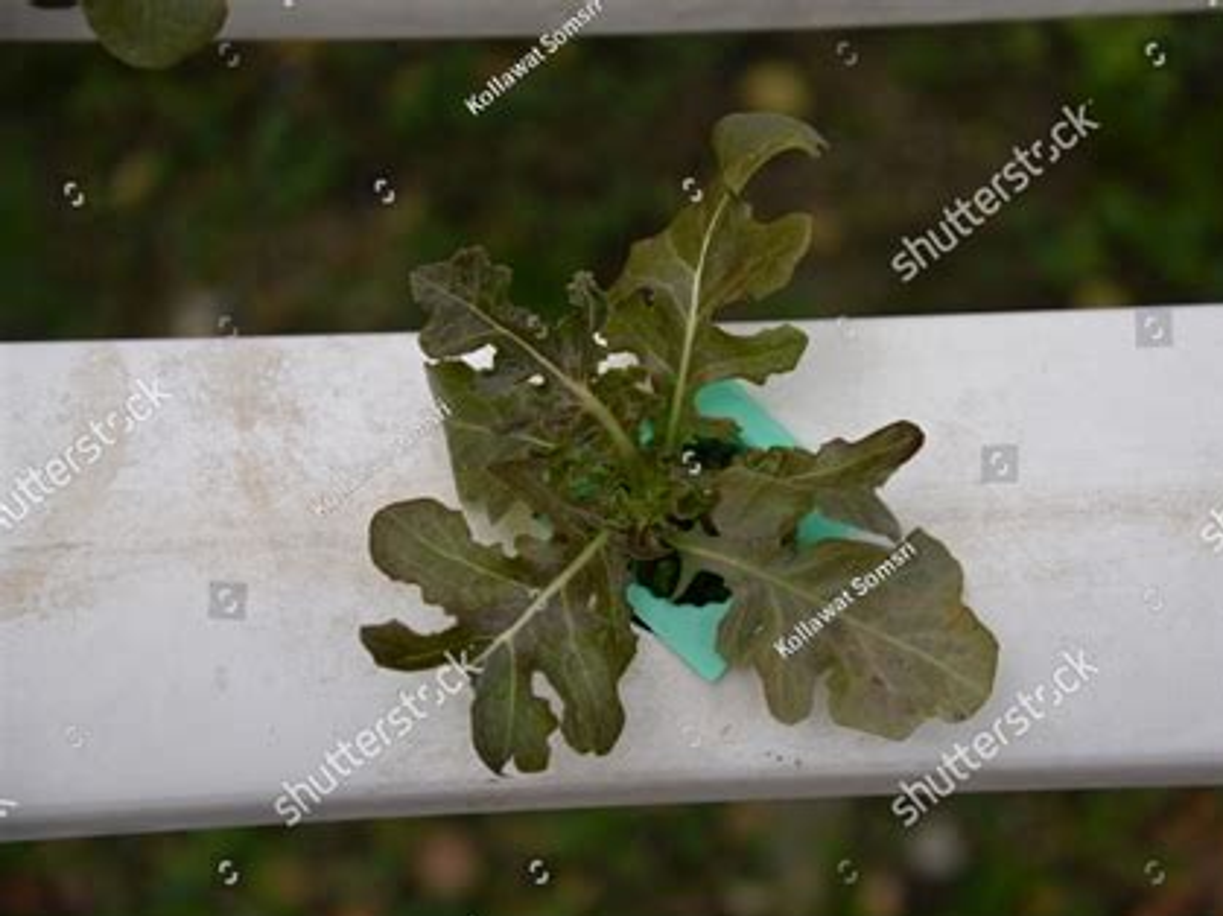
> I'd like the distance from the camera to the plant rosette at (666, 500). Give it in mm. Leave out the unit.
605
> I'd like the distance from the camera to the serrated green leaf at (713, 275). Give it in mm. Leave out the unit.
600
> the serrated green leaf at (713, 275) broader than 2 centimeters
yes
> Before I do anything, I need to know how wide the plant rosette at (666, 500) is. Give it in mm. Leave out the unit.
144
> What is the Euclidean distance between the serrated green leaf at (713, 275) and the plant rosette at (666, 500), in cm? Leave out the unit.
4.9
